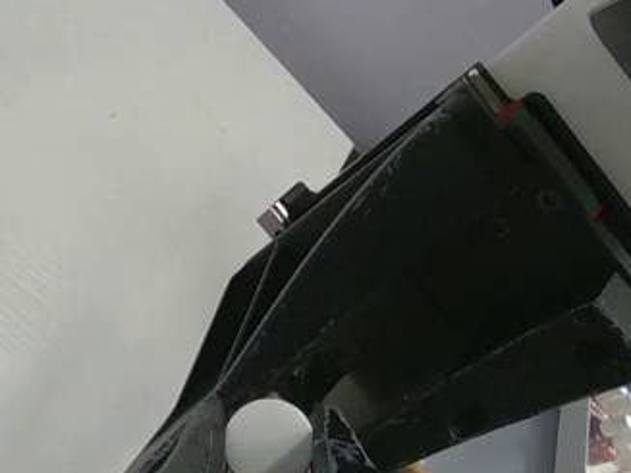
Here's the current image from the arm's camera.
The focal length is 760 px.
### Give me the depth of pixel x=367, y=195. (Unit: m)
0.169 m.

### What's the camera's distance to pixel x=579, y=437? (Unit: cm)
76.9 cm.

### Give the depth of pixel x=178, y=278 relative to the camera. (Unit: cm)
53.8 cm.

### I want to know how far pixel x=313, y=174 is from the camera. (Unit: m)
0.703 m.

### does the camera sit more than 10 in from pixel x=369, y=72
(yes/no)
Yes.

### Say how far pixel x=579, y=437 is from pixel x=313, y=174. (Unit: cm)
38.4 cm.

